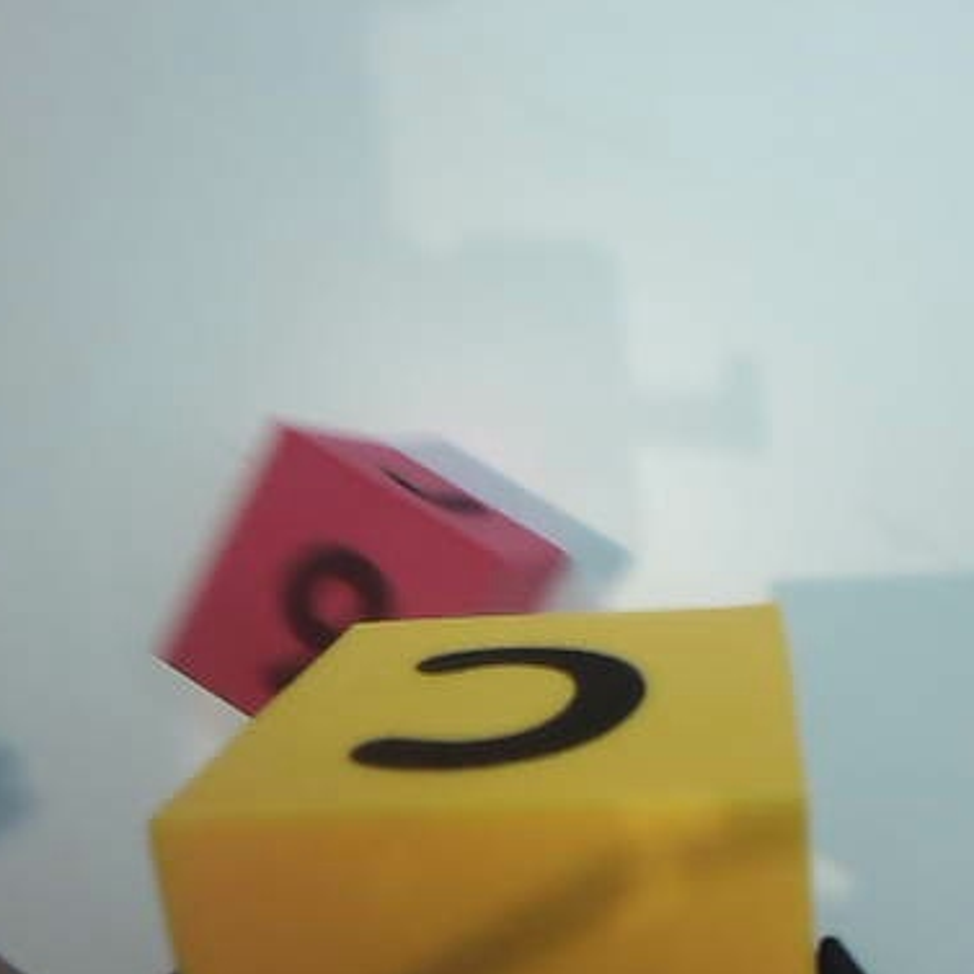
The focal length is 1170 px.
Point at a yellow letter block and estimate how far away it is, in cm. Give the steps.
Position in the image: (487, 879)
Opposite edges: (166, 901), (804, 877)
Size in the image = sqrt((804 - 166)^2 + (901 - 877)^2) = 638 px
Physical size: about 4.6 cm
Distance from the camera = focal length * physical size / size in the image = 1170 * 4.6 / 638 = 8.4 cm
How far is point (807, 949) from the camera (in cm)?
8.4
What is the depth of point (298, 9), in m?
0.260
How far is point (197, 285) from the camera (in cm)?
26.8
